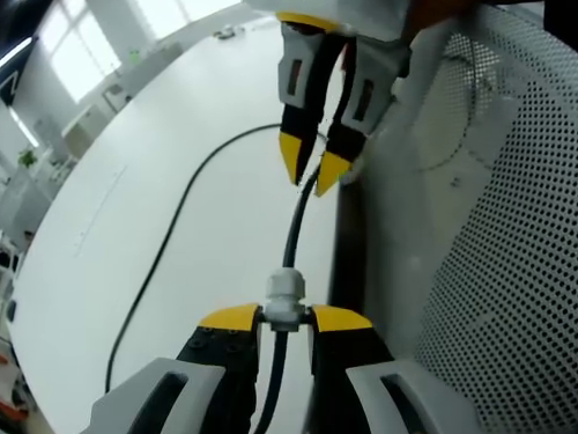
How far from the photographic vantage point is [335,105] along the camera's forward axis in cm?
41.4

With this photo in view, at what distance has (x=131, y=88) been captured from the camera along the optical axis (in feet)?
3.758

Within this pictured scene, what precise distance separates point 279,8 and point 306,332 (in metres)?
0.249

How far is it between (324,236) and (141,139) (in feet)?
2.171

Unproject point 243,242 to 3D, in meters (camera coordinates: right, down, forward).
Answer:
(-0.058, 0.033, 0.306)

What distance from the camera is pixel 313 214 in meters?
0.298

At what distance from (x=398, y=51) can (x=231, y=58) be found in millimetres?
976

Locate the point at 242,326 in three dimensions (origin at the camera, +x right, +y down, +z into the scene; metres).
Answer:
(-0.019, 0.045, 0.091)

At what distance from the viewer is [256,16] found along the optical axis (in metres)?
1.675

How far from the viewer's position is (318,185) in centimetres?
18.8

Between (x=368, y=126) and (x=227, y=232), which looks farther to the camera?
(x=227, y=232)

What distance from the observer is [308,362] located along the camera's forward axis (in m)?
0.204

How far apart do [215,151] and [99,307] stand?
369 mm

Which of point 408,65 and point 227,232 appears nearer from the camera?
point 408,65

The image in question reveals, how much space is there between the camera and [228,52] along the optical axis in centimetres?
92.8

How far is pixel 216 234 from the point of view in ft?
1.069

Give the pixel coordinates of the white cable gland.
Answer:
(287, 298)

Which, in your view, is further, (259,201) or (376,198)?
(259,201)
